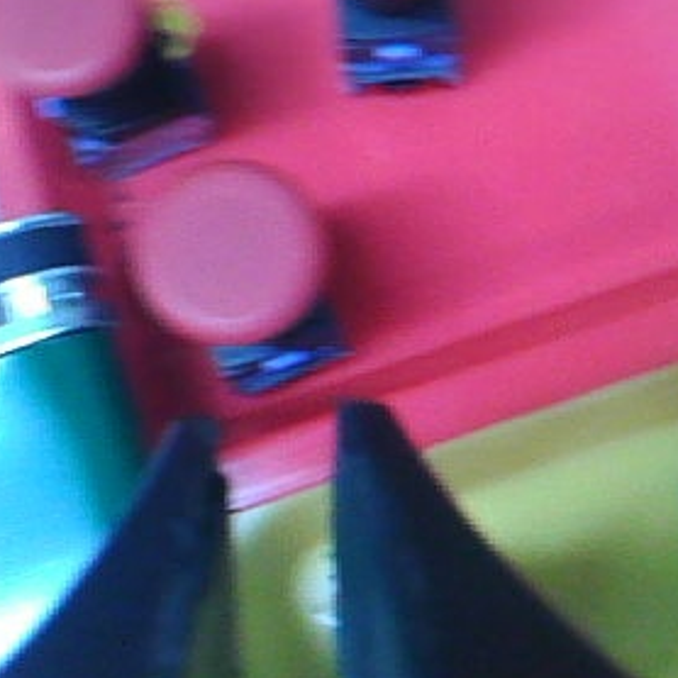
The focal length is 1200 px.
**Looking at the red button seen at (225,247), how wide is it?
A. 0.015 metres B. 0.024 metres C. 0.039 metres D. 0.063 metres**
C.

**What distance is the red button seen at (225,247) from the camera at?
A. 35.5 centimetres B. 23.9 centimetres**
B.

